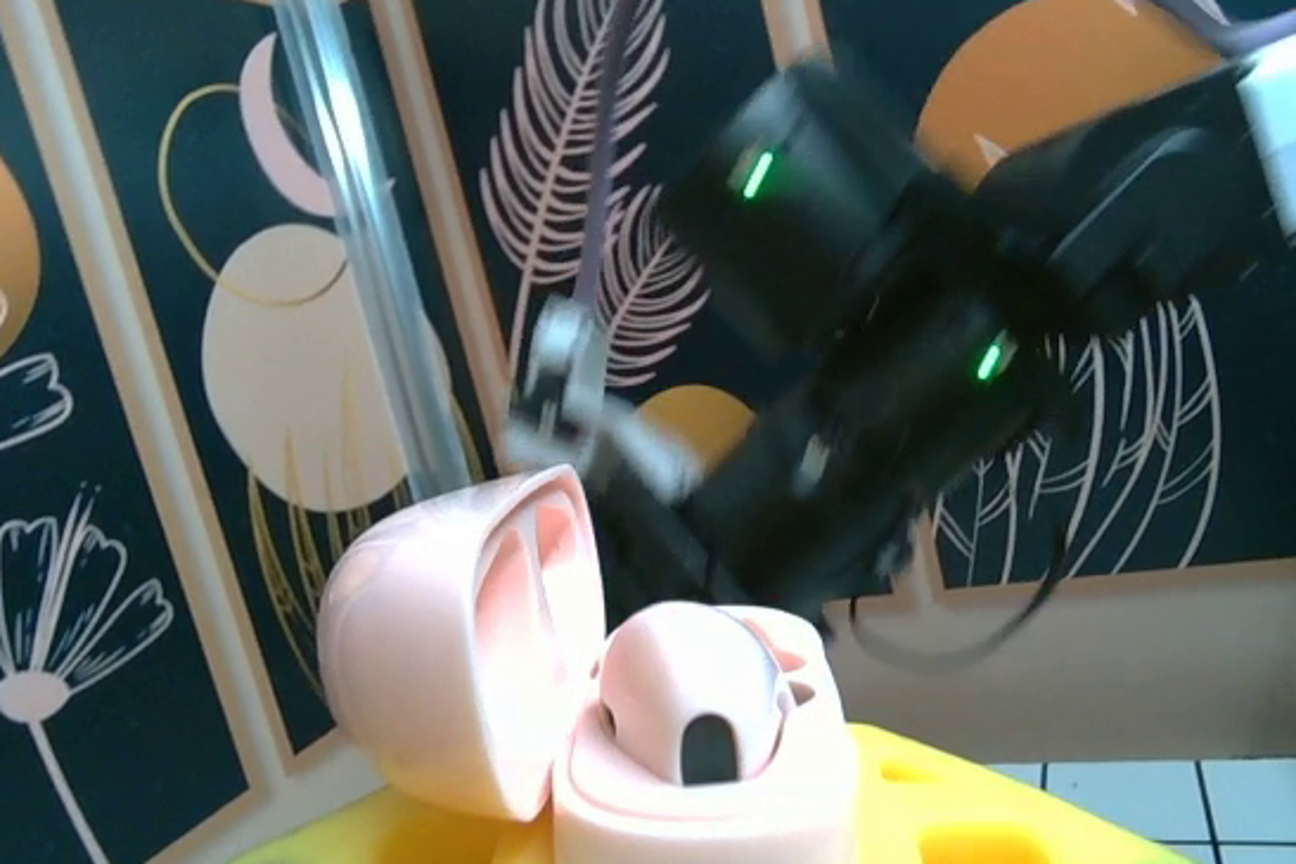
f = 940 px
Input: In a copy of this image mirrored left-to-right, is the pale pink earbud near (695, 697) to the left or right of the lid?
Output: Left.
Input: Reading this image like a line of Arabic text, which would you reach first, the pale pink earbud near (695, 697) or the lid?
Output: The pale pink earbud.
